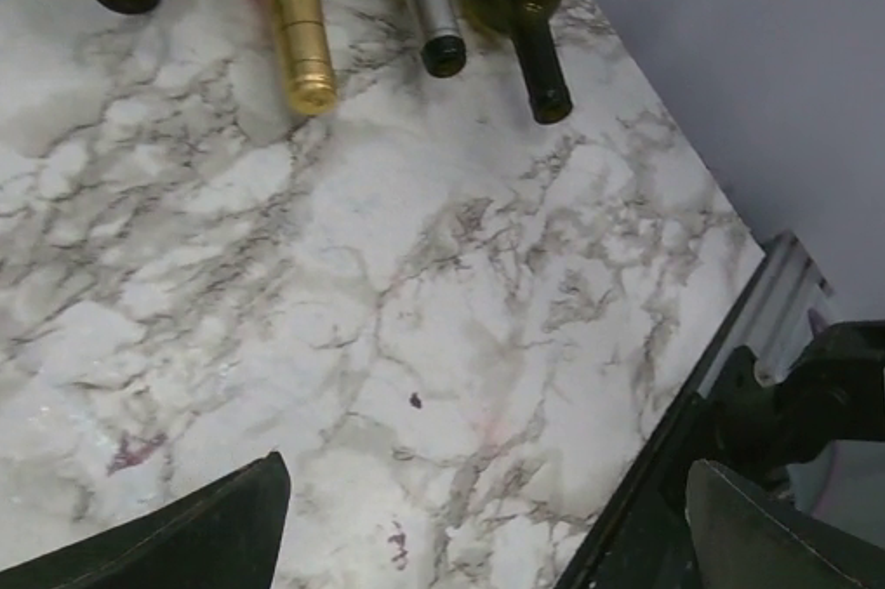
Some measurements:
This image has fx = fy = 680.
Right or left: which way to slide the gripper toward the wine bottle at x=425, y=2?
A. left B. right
A.

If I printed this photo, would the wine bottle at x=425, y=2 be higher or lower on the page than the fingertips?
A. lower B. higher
B.

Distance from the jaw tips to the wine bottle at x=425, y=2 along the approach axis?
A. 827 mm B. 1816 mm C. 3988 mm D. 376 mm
D.

